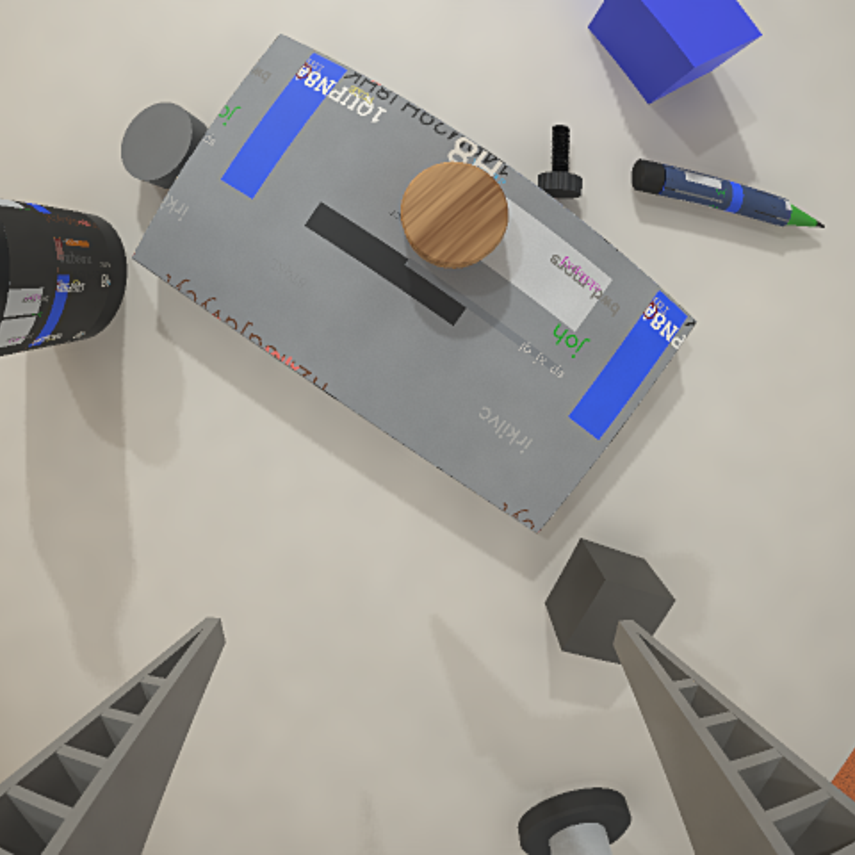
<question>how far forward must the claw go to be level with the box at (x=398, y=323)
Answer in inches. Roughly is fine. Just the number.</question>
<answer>4</answer>
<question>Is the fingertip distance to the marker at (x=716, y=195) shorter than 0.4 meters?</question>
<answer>Yes</answer>
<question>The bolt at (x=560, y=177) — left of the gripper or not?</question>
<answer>No</answer>
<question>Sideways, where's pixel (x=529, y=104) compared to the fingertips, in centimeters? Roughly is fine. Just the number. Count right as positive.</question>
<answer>+5</answer>
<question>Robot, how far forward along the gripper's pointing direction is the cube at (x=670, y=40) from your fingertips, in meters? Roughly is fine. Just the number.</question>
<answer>0.08</answer>
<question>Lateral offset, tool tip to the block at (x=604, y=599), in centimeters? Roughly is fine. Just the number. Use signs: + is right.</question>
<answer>+8</answer>
